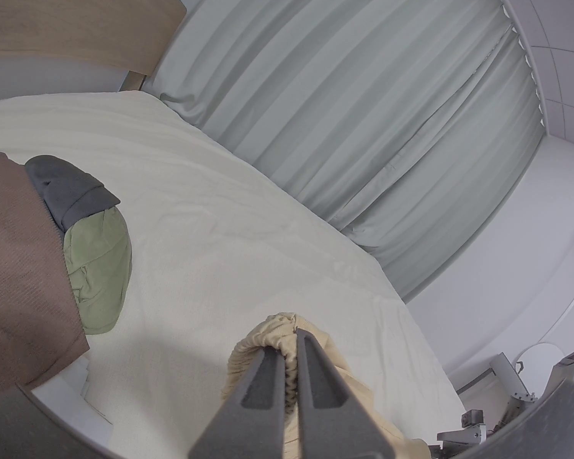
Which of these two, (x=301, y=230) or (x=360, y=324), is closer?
(x=360, y=324)

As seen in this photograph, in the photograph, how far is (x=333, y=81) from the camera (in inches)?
35.06

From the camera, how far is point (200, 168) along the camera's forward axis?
578 mm

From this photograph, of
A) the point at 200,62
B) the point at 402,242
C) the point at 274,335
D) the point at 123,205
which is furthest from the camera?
the point at 402,242

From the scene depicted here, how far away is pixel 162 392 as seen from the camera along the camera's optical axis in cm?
14.3

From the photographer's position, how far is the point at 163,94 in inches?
29.93

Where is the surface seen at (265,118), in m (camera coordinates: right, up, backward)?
(-0.111, 0.575, -0.946)

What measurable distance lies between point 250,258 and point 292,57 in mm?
1013

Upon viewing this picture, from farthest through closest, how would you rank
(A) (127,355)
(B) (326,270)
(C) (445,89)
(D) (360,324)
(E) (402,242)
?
1. (E) (402,242)
2. (C) (445,89)
3. (B) (326,270)
4. (D) (360,324)
5. (A) (127,355)

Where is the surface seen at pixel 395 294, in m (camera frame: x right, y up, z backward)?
(0.704, -0.418, -1.155)

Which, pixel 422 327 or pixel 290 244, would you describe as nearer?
pixel 290 244

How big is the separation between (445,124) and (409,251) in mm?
1035

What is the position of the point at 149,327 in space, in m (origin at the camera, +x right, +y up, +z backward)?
(-0.158, -0.112, -0.186)

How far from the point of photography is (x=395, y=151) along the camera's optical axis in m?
1.112

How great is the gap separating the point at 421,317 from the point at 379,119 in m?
1.814

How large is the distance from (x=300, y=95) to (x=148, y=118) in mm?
729

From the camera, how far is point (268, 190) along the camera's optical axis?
2.998ft

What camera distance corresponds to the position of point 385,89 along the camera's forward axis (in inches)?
35.73

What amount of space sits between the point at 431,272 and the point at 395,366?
163.4cm

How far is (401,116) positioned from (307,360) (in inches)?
53.66

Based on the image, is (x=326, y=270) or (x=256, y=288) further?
(x=326, y=270)

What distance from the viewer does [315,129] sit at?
3.329 feet

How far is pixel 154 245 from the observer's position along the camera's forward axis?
0.271 metres
